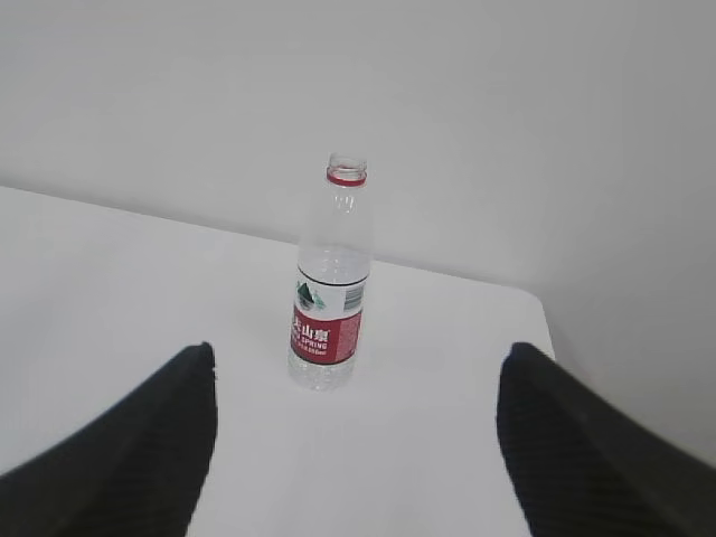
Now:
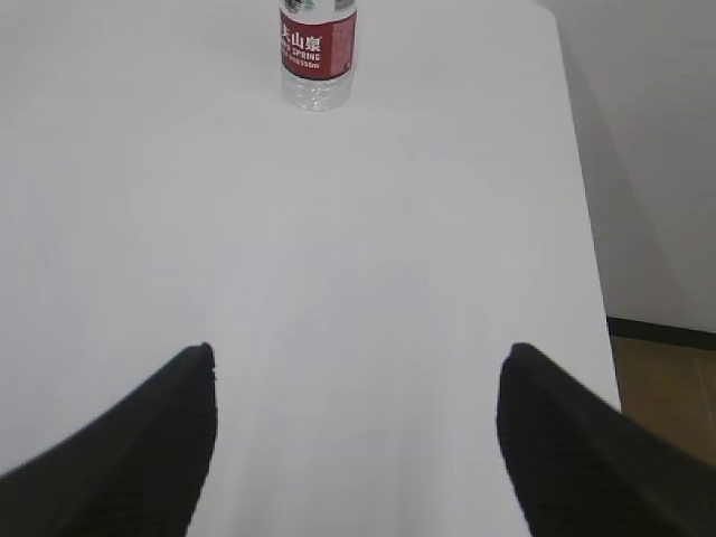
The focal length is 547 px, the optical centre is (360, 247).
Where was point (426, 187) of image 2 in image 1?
[426, 481]
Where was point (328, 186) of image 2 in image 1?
[326, 477]
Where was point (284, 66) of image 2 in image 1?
[292, 349]
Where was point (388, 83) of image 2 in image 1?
[389, 363]
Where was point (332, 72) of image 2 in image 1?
[337, 358]
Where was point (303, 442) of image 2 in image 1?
out of view
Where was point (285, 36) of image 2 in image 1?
[296, 326]
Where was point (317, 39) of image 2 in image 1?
[325, 332]
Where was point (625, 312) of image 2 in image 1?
out of view
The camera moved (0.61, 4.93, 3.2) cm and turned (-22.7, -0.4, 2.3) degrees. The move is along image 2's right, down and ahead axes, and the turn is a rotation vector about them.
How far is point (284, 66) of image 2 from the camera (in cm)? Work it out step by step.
In image 1: (292, 349)
Lens distortion: small
Without the rotation = (292, 349) rotated by (22.7, 0.4, -2.3) degrees = (295, 132)
Parallax in y = 132 − 66 = 66 px
Pixels from centre = 132 − 247 = -115 px
Depth = (focal length × move down − pixels from centre × move ahead) ÷ parallax = (547 × 4.93 − (-115) × 3.2) ÷ 66 = (2696.71 − (-368)) ÷ 66 = 3064.71 ÷ 66 = 46.4 cm
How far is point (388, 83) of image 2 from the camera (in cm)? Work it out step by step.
In image 1: (389, 363)
Lens distortion: small
Without the rotation = (389, 363) rotated by (22.7, 0.4, -2.3) degrees = (393, 142)
Parallax in y = 142 − 83 = 59 px
Pixels from centre = 142 − 247 = -105 px
Depth = (focal length × move down − pixels from centre × move ahead) ÷ parallax = (547 × 4.93 − (-105) × 3.2) ÷ 59 = (2696.71 − (-336)) ÷ 59 = 3032.71 ÷ 59 = 51.4 cm
